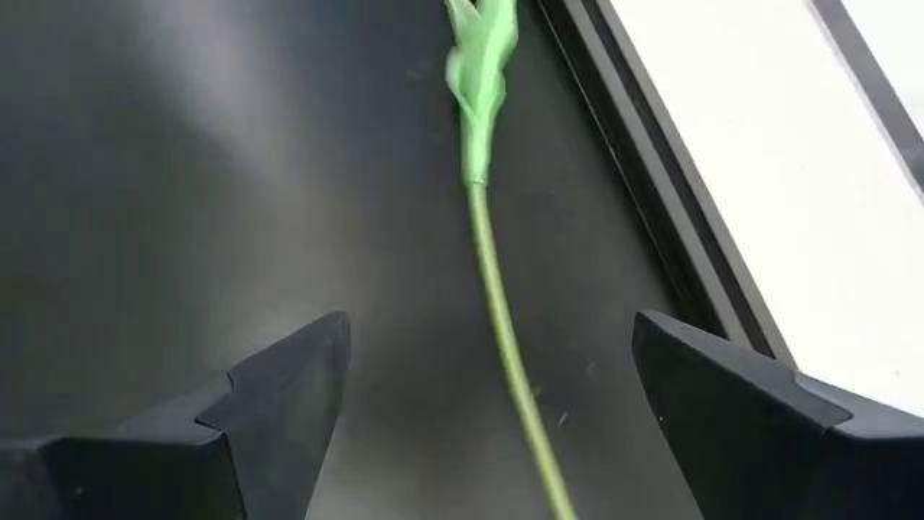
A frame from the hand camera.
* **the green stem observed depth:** 17.7cm
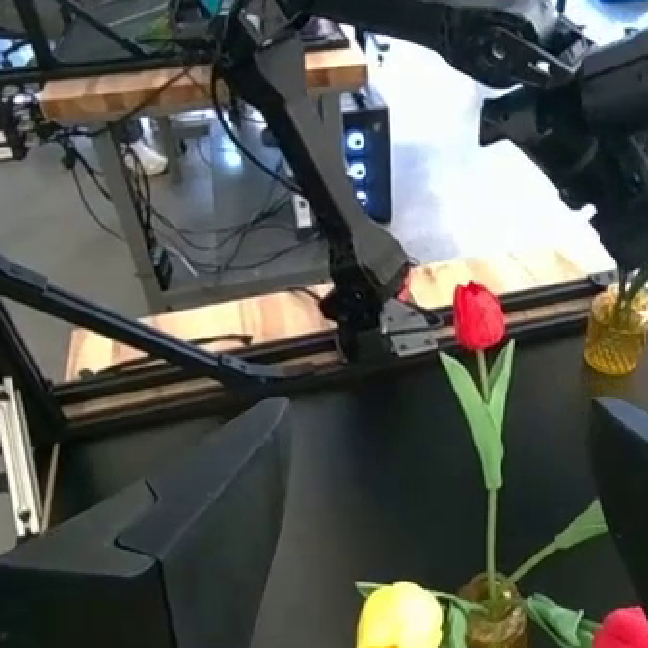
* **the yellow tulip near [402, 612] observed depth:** 24.4cm
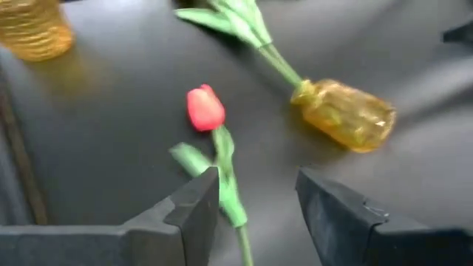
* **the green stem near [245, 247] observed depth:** 24.6cm
